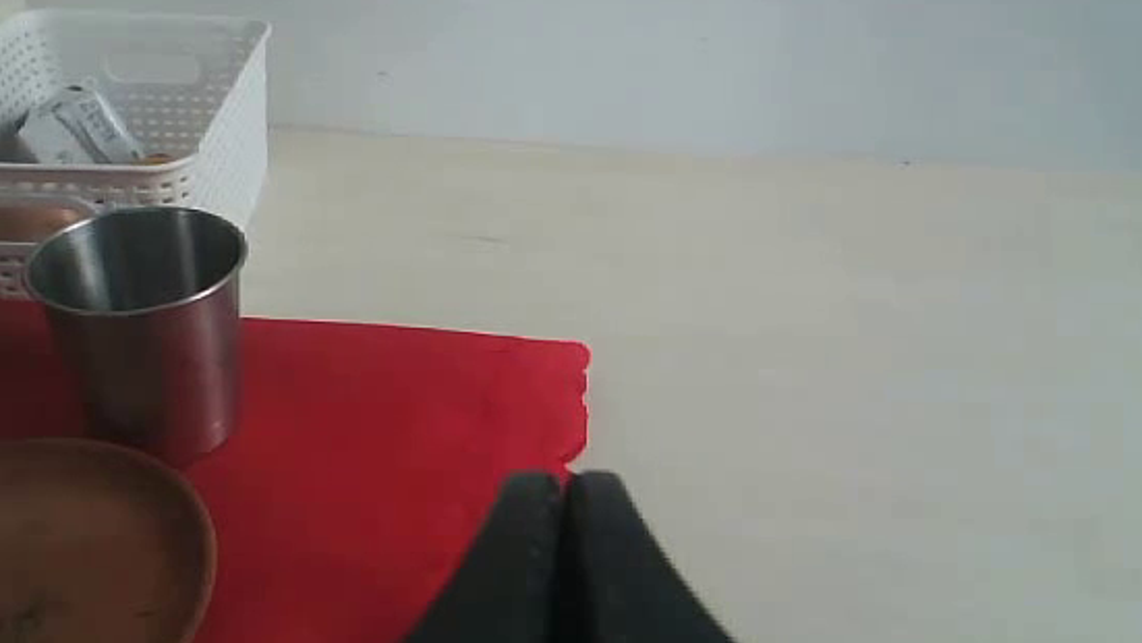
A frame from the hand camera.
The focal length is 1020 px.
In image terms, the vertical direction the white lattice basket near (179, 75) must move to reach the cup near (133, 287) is down.
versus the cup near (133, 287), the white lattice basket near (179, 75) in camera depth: farther
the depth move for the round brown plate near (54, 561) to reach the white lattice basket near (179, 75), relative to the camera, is farther
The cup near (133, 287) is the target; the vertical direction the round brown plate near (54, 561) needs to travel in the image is up.
